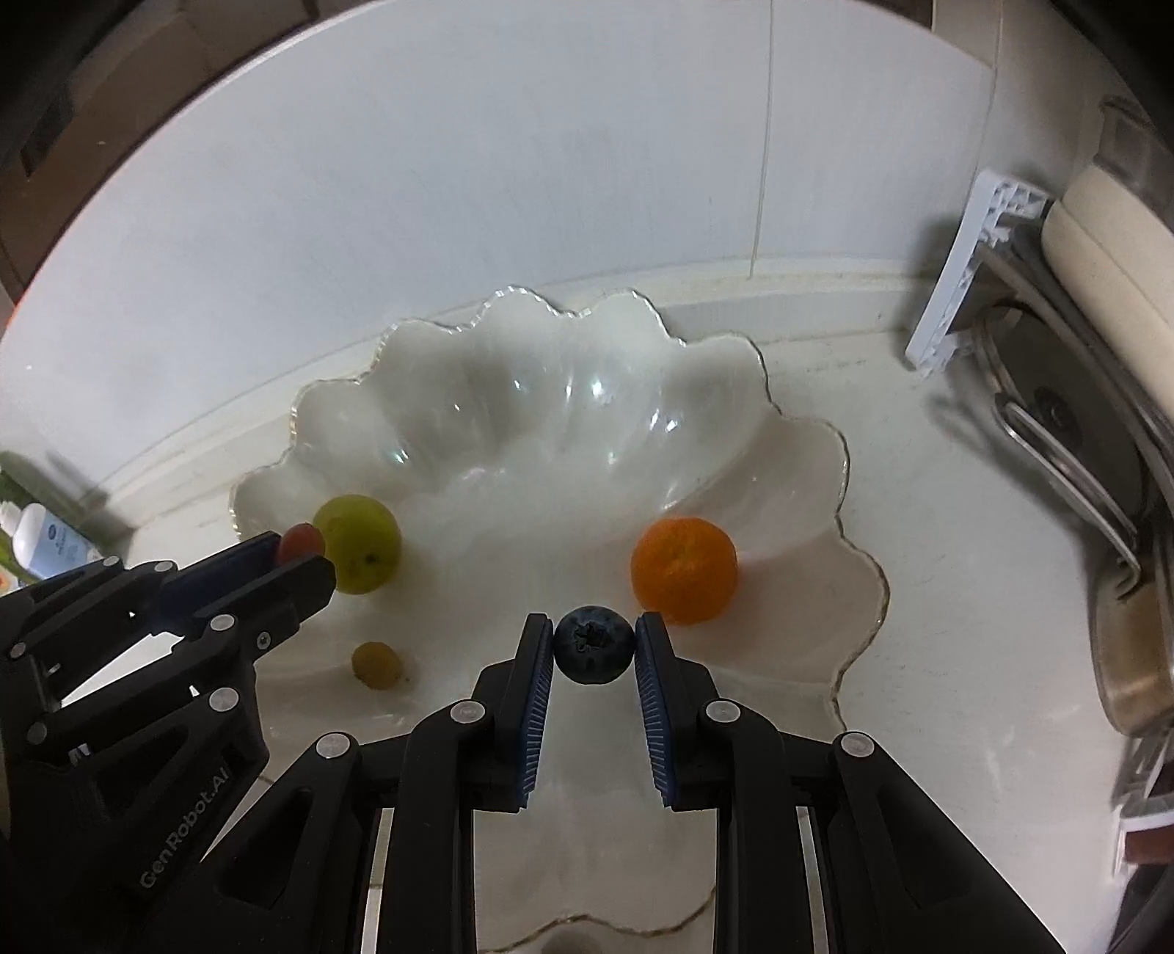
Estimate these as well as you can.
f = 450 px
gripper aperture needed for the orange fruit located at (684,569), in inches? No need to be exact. 2 inches
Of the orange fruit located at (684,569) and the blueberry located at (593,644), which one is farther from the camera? the orange fruit
